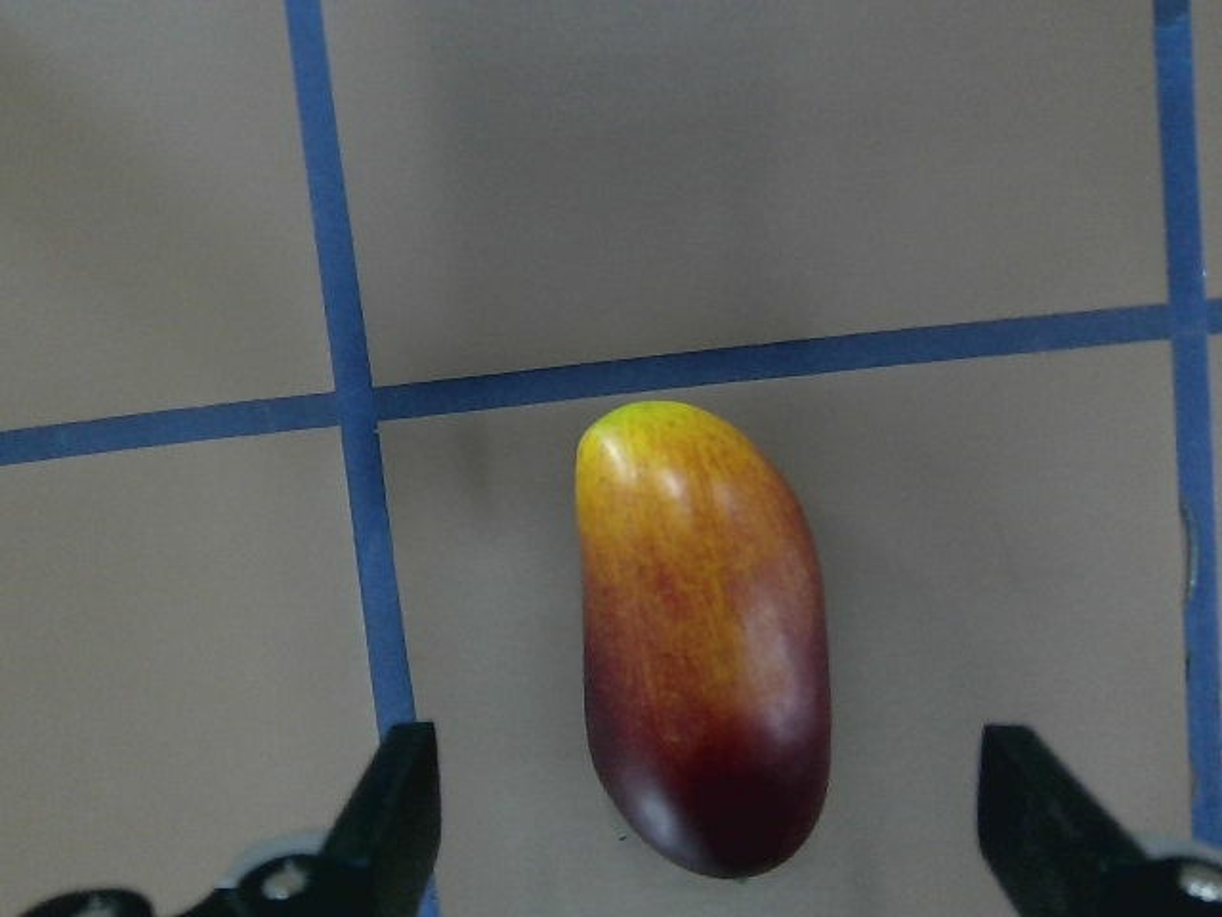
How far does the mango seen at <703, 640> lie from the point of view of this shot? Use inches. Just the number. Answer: 8.0
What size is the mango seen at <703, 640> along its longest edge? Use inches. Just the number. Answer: 4.4
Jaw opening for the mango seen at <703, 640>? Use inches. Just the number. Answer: 2.3
